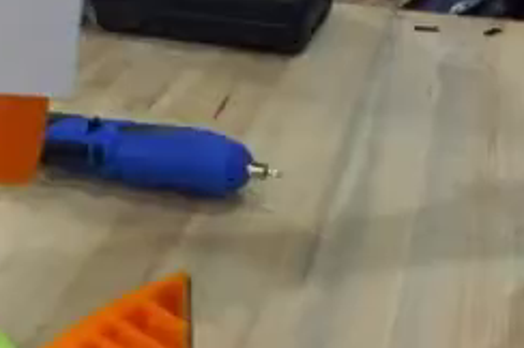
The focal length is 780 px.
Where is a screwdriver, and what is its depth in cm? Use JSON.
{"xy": [164, 157], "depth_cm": 54.2}
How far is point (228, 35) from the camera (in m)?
0.80
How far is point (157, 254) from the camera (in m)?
0.50
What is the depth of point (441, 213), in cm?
54.6
